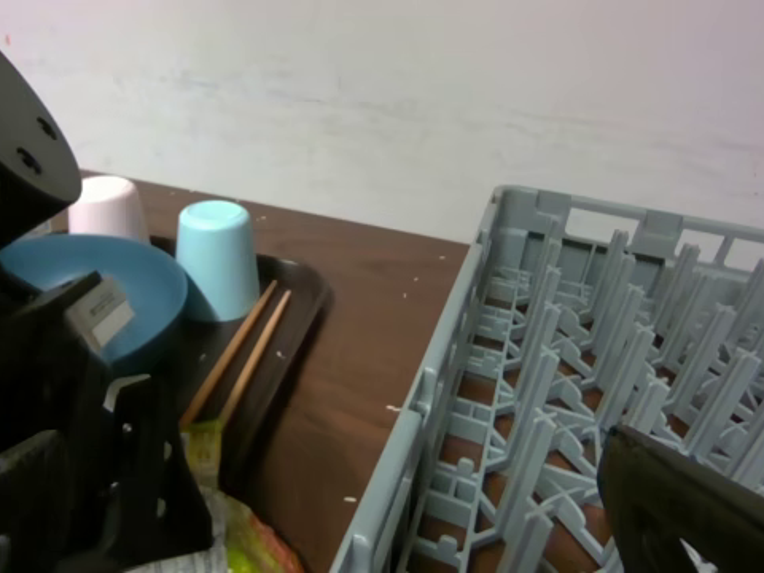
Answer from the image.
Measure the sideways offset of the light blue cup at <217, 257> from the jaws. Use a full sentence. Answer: With respect to the gripper tips, the lateral displacement of the light blue cup at <217, 257> is 3.8 inches to the left.
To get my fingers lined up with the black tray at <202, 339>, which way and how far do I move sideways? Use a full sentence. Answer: Taken left-right from the claw, the black tray at <202, 339> is located 4.3 inches to the left.
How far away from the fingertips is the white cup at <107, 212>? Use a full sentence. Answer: The distance separating the white cup at <107, 212> from the fingertips is 16.2 inches.
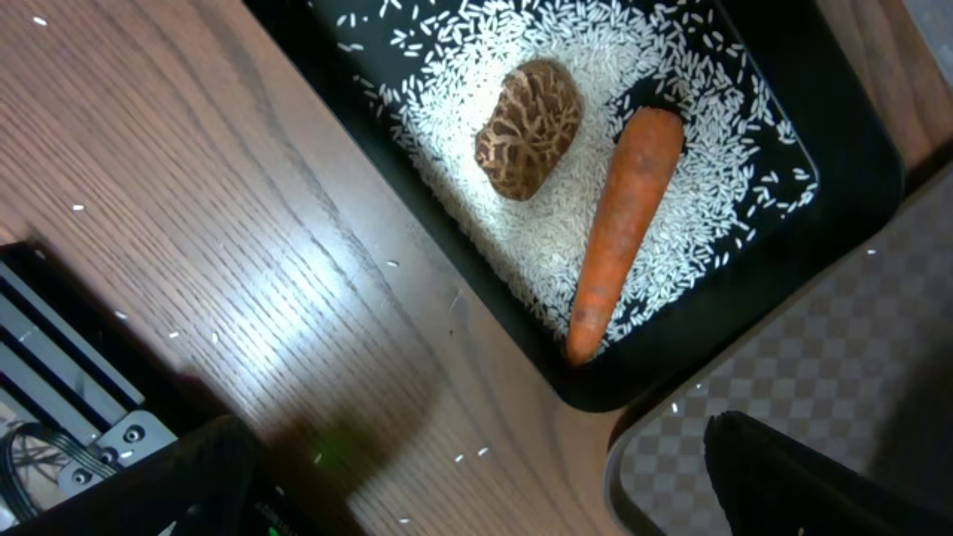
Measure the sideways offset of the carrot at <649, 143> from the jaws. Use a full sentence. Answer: With respect to the gripper tips, the lateral displacement of the carrot at <649, 143> is 3.1 inches to the right.
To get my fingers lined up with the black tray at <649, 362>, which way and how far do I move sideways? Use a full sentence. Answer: Taken left-right from the claw, the black tray at <649, 362> is located 3.6 inches to the right.
